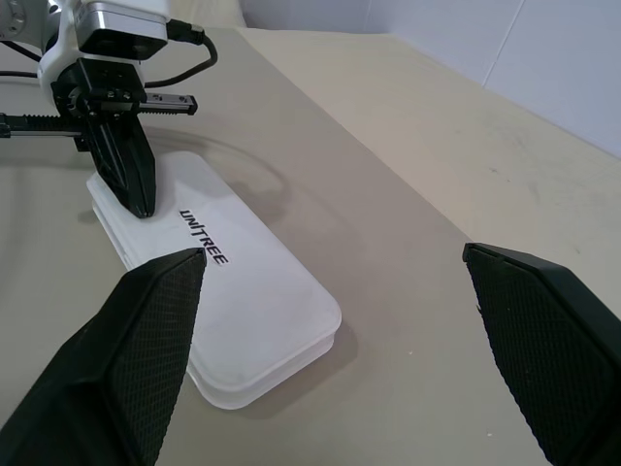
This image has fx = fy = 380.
**Question:** Please report the distance between the lens and the spot at x=255, y=236.
**Answer:** Estimated at 26.9 cm.

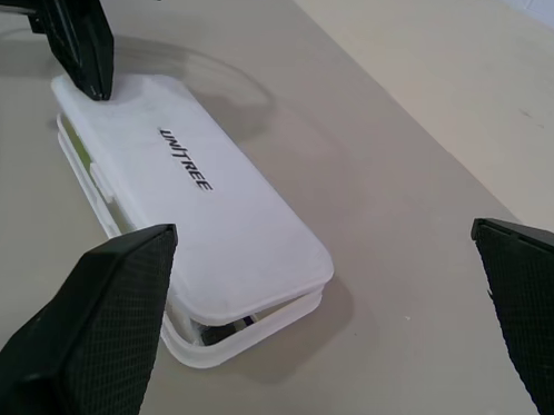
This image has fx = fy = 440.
**Question:** Please report the distance between the lens and the spot at x=466, y=155.
**Answer:** Estimated at 36.1 cm.

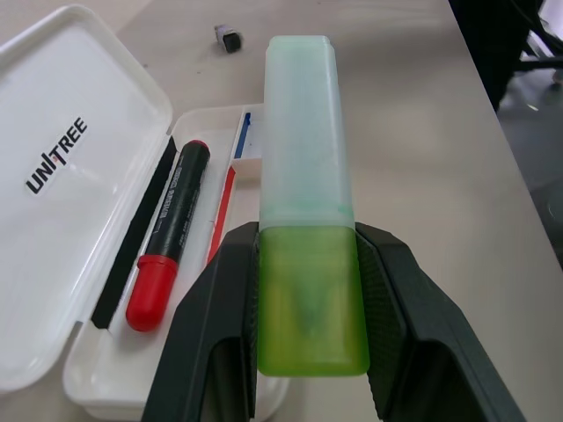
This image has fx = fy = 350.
**Question:** Please report the distance between the lens and the spot at x=346, y=245.
**Answer:** Estimated at 8.6 cm.

